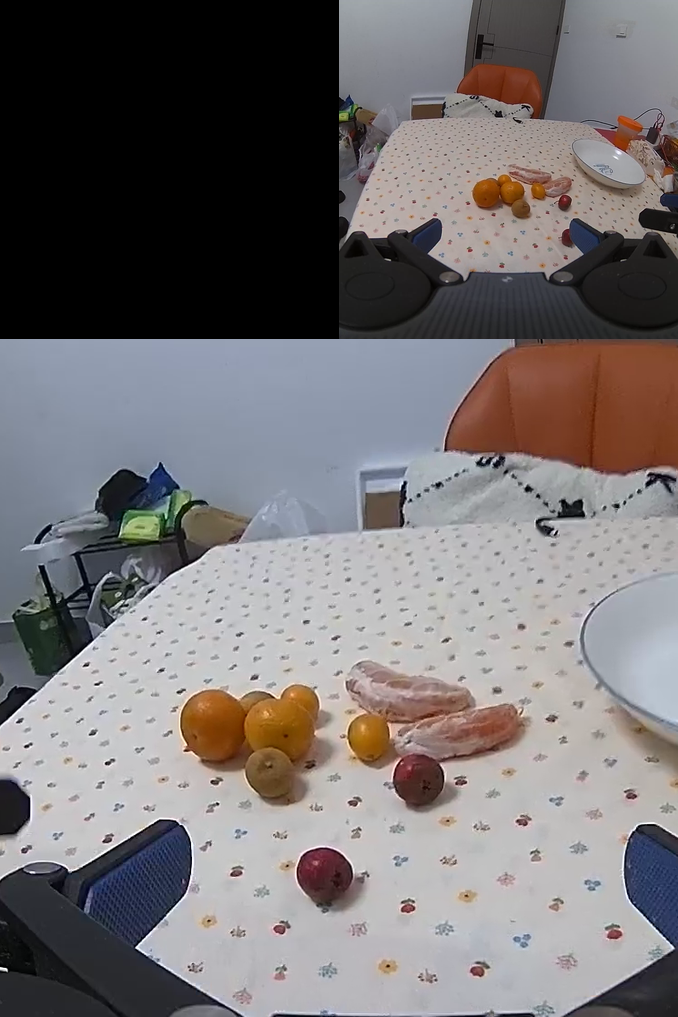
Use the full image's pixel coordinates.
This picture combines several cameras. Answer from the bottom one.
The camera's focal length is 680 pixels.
The range from the camera to the spot at pixel <309, 718> is 38.8 cm.
The distance from the camera to the bench at pixel <477, 574> comes out to 58.2 cm.
From the viewpoint of this photo, the black-and-white cushion at pixel <545, 490> is 97.3 cm away.
For the orange chair at pixel <586, 415> versus the spot at pixel <421, 760>, closer to the camera is the spot at pixel <421, 760>.
distance from the spot at pixel <309, 718> to the orange chair at pixel <586, 415> is roughly 88.5 cm
Looking at the spot at pixel <465, 598> and the spot at pixel <596, 348>, the one further back is the spot at pixel <596, 348>.
